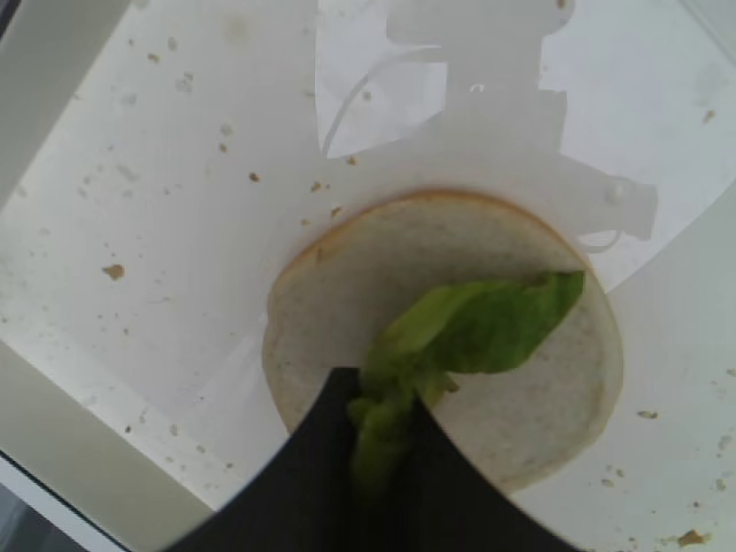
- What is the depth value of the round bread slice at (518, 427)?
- 15.3 cm
